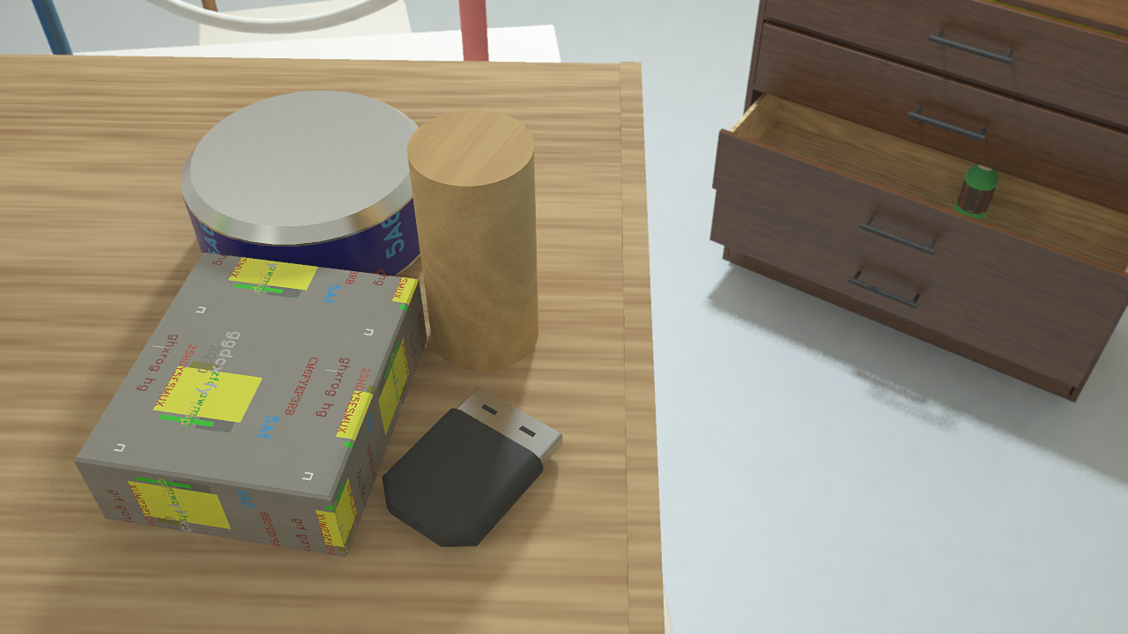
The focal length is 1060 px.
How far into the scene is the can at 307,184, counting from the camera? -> About 35.3 cm.
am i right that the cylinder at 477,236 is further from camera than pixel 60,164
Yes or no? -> No.
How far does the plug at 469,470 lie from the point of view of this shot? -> About 30.3 cm.
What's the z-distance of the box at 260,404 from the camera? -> About 29.5 cm.
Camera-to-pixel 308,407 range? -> About 29.4 cm.
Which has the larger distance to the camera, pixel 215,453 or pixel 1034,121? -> Pixel 1034,121.
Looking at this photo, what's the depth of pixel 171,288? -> About 36.8 cm.
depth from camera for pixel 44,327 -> About 35.5 cm.
